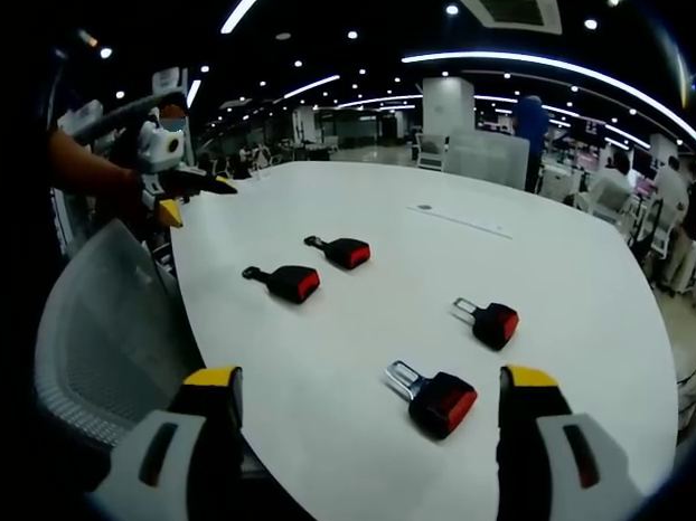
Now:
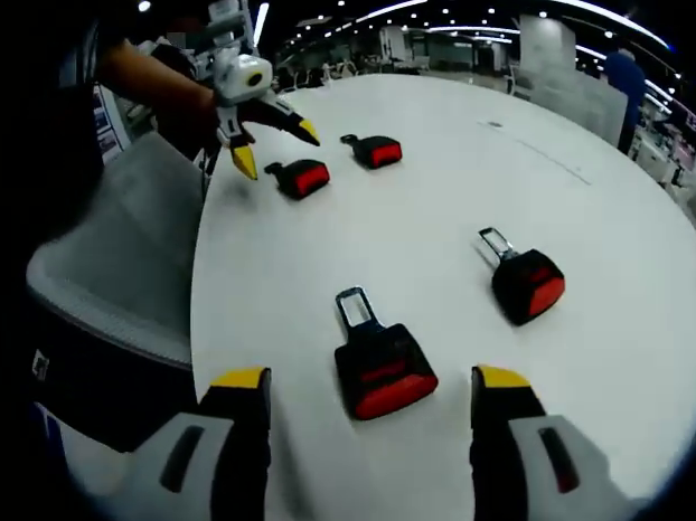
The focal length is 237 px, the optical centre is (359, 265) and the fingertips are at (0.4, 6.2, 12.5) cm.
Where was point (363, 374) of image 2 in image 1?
[439, 406]
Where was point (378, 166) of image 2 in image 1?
[354, 266]
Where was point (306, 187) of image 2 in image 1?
[304, 292]
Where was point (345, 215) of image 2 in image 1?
[347, 312]
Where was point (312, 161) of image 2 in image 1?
[301, 268]
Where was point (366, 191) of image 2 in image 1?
[352, 289]
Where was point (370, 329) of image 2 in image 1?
[423, 382]
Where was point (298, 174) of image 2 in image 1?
[296, 283]
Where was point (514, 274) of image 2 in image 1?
[485, 320]
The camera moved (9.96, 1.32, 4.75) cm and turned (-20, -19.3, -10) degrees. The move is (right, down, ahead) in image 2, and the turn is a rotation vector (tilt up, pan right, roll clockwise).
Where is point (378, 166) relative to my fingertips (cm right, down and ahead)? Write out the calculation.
In image 1: (354, 266)
Lens distortion: small
Corrected for the turn = (354, 266) rotated by (20, 19.3, 10) degrees = (447, 184)
Shift in x = 447 - 378 = 69 px
Pixels from centre = 447 - 359 = 88 px
Depth = (focal length * move right - pixels from centre * move ahead) / shift = (237 * 9.96 - 88 * 4.75) / 69 = (2360.52 - 418) / 69 = 1942.52 / 69 = 28.2 cm
Right of the camera: about 2.5 cm
Down from the camera: about -12.7 cm
From the fingertips = (right, down, depth) - fingertips = (2.5, -12.7, 28.2) - (0.4, 6.2, 12.5) = (2.1, -18.9, 15.7) cm
Would closing now pinch that exact spot? no
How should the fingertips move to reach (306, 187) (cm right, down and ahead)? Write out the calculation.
In image 1: (304, 292)
Lens distortion: small
Corrected for the turn = (304, 292) rotated by (20, 19.3, 10) degrees = (388, 205)
Shift in x = 388 - 306 = 82 px
Pixels from centre = 388 - 359 = 29 px
Depth = (focal length * move right - pixels from centre * move ahead) / shift = (237 * 9.96 - 29 * 4.75) / 82 = (2360.52 - 137.75) / 82 = 2222.77 / 82 = 27.1 cm
Right of the camera: about -6.4 cm
Down from the camera: about -9.6 cm
From the fingertips = (right, down, depth) - fingertips = (-6.4, -9.6, 27.1) - (0.4, 6.2, 12.5) = (-6.8, -15.8, 14.6) cm
Would closing now pinch that exact spot? no
